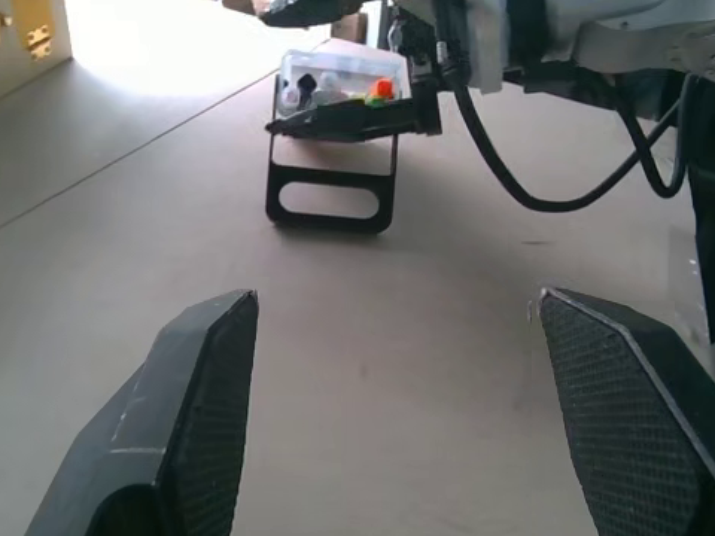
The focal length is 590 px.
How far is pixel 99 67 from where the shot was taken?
0.500 m

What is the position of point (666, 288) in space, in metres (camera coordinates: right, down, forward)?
(0.187, 0.012, 0.358)

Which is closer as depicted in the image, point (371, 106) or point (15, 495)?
point (15, 495)

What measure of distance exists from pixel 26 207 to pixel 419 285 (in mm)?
231

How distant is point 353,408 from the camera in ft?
0.832

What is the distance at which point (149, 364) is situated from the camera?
7.3cm

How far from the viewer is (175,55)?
542 mm

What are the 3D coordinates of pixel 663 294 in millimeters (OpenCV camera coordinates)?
(183, 16, 353)

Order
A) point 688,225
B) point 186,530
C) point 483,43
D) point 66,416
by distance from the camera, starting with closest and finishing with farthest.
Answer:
point 186,530 → point 66,416 → point 483,43 → point 688,225

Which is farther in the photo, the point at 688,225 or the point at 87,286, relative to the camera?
the point at 688,225

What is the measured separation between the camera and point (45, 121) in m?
0.417

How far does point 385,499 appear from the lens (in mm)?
221

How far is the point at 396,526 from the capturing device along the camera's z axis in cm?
21.3

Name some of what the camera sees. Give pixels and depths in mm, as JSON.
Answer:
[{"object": "loop handle", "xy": [329, 197], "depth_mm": 384}, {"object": "pen holder", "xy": [344, 73], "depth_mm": 343}]

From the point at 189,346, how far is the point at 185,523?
2.2 cm

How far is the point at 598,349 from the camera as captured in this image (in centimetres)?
8.2

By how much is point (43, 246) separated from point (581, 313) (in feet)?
0.983
